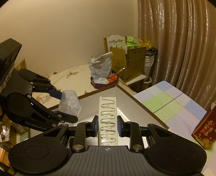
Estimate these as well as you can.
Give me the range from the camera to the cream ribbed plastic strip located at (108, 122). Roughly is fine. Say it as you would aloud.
twelve centimetres
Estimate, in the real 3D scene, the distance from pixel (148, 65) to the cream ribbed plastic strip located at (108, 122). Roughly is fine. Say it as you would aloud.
one hundred forty-three centimetres
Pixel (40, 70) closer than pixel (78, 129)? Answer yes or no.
no
